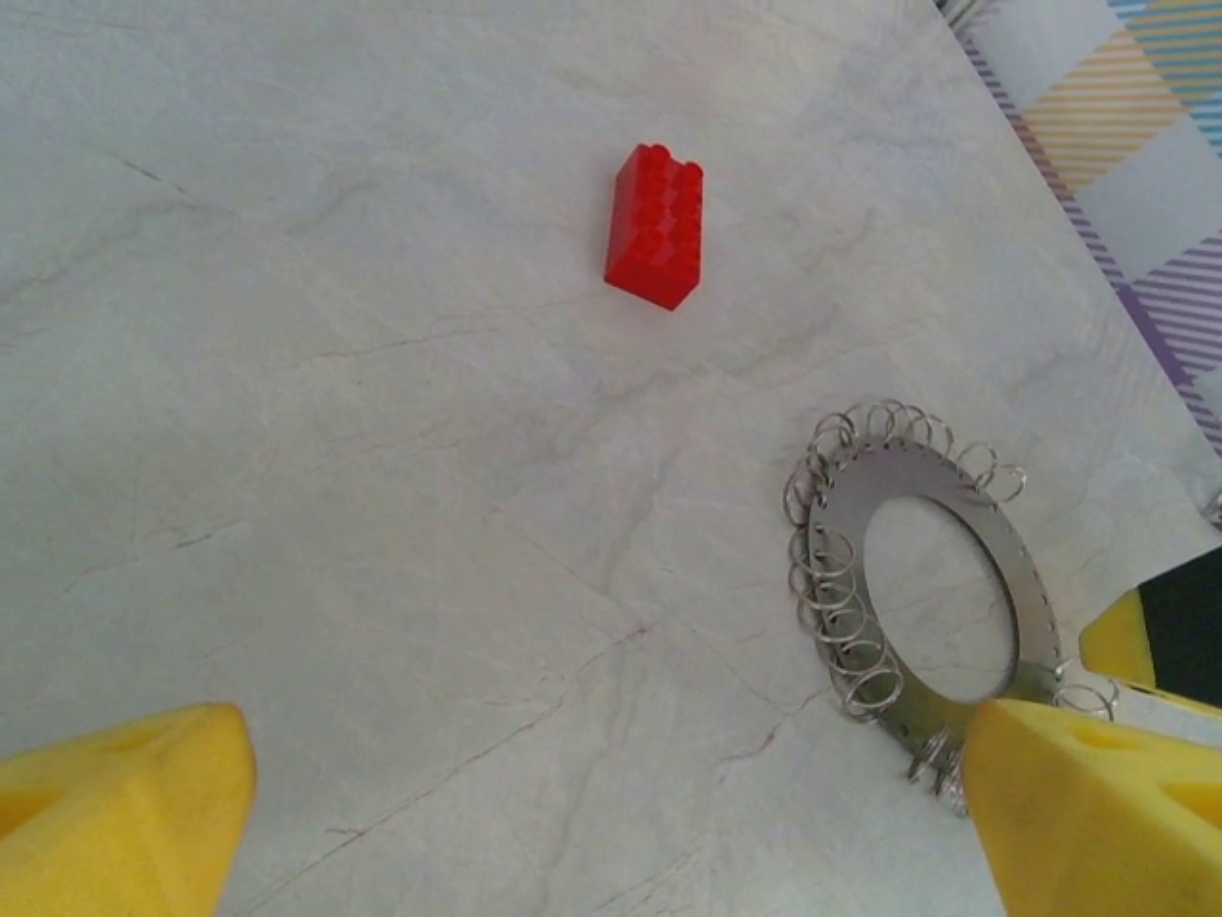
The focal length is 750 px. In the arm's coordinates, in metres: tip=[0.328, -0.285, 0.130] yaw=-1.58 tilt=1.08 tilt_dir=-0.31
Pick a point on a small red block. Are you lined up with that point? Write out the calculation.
Small red block: pixel (653, 226)
Spot straight below the gripper: (379, 825)
Offset right in the picture: about 0.065 m
Offset up in the picture: about 0.205 m
Picture right, in the arm's axes = (cos(yaw), sin(yaw)) = (cos(-1.58), sin(-1.58)) = (-0.009, -1.000)
Picture up, in the arm's axes = (-sin(yaw), cos(yaw)) = (1.000, -0.009)
Move = offset right * picture right + offset up * picture up = 0.065 * (-0.009, -1.000) + 0.205 * (1.000, -0.009) = (0.204, -0.067) m
Goal = tip + move = (0.328, -0.285) + (0.204, -0.067) = (0.532, -0.352) m
Length of the move = sqrt(0.204^2 + (-0.067)^2) = 0.215 m
Lined up (within 0.02 m)? 0.215 >= 0.02, so no
